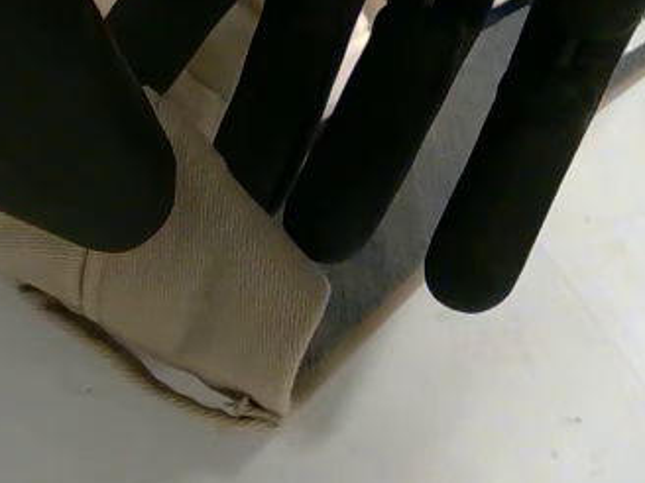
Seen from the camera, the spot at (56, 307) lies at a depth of 14.6 cm.
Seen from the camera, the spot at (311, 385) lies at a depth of 17.0 cm.
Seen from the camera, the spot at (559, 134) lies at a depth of 12.1 cm.
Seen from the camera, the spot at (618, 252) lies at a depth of 25.1 cm.
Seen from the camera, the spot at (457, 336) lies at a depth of 20.1 cm.
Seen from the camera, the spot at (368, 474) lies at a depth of 16.8 cm.
